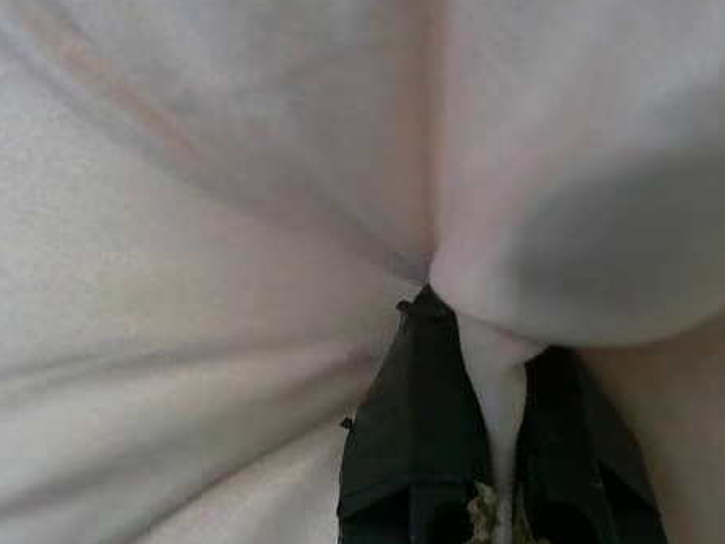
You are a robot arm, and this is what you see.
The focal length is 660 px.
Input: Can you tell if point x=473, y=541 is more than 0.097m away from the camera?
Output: nope
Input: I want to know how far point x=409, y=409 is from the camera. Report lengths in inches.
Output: Depth: 3in.
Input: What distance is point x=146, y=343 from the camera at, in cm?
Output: It's about 9cm away.
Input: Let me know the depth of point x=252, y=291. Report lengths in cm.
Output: It's roughly 9cm from the lens.
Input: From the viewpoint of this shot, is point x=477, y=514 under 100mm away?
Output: yep
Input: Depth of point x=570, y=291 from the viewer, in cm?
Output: Its depth is about 7cm.
